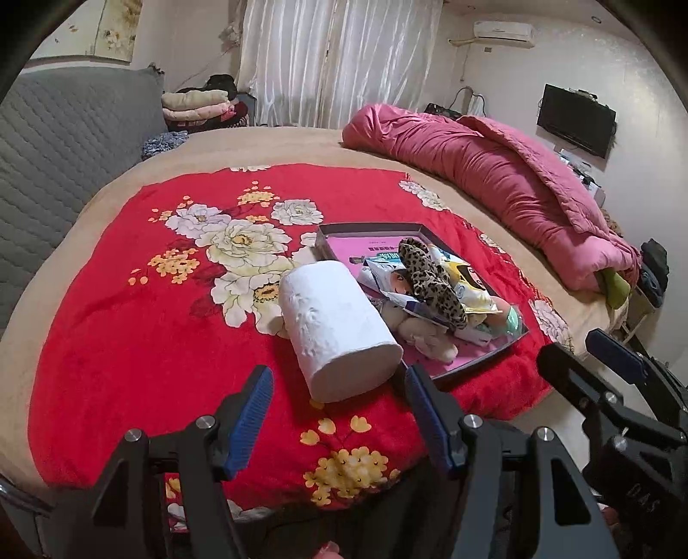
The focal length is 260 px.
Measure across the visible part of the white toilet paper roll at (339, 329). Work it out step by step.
Real size: about 14.5 cm
Edges: (314, 262), (364, 393)
Size in the image = sqrt((364 - 314)^2 + (393 - 262)^2) = 140 px
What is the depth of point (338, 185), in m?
0.664
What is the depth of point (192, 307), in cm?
30.0
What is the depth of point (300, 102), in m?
2.190
